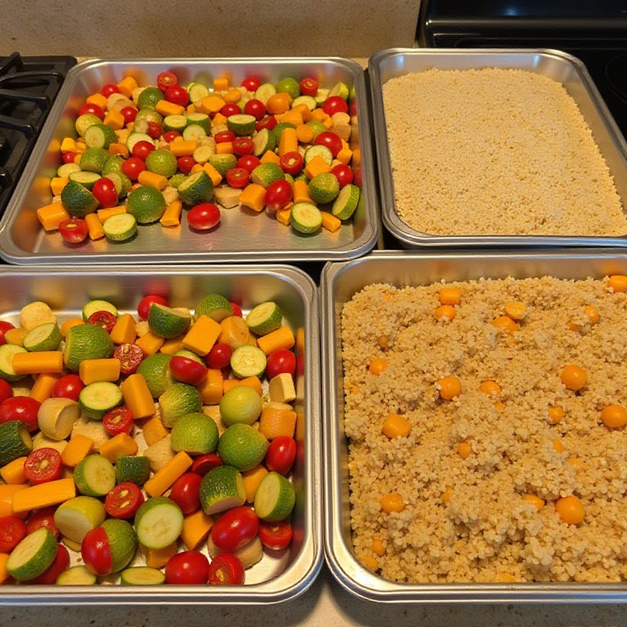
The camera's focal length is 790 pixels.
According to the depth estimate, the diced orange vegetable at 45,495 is six hundred twenty-six millimetres from the camera.
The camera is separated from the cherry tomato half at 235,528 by six hundred ten millimetres.
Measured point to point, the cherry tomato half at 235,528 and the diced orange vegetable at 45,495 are one hundred fifty-six millimetres apart.
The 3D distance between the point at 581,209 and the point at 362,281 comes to two hundred forty-six millimetres.
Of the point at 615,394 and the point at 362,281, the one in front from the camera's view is the point at 615,394.
